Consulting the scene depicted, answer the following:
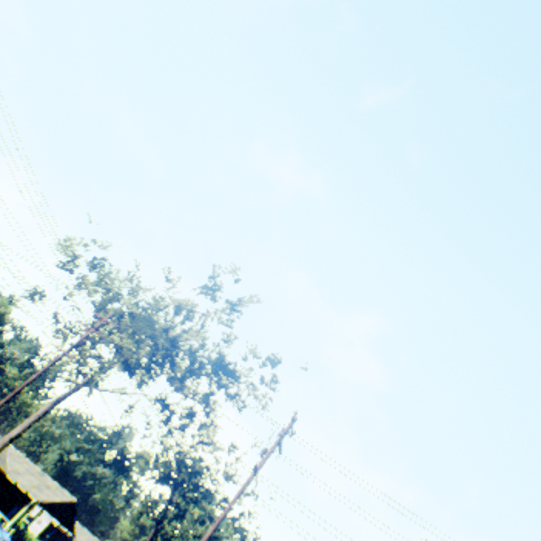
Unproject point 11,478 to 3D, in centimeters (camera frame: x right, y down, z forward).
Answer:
(-2310, 1930, 4874)

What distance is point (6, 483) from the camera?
5158 centimetres

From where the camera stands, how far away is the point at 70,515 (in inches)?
2123

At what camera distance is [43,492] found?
163 ft

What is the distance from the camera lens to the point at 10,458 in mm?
52779

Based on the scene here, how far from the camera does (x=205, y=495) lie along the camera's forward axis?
62045 millimetres

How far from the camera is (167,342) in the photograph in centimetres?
3286

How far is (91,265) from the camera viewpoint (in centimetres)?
4118

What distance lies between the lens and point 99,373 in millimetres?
34089

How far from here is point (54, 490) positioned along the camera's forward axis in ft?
169
